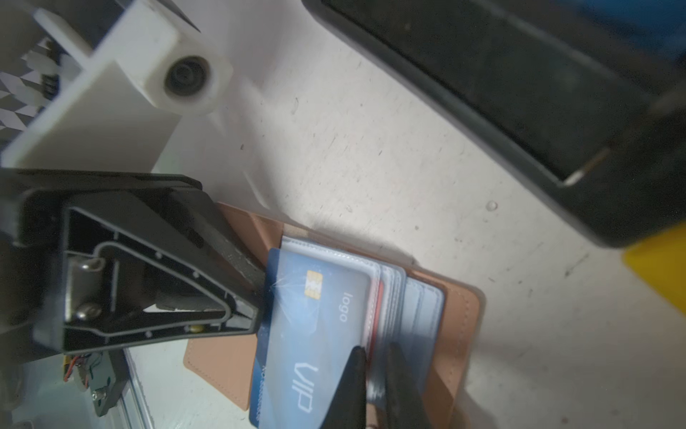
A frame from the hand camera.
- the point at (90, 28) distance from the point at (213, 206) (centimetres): 8
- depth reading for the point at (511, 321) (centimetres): 8
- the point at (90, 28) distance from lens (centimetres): 9
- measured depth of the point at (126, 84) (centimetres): 10
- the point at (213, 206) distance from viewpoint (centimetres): 14
